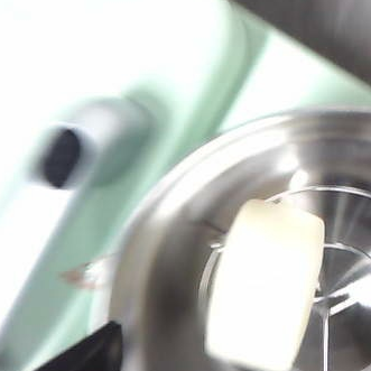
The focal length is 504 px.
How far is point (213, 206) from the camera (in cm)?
17.1
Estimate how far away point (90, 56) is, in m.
0.213
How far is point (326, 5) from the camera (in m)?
0.291
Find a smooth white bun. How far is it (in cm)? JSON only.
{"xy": [263, 286], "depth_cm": 17.6}
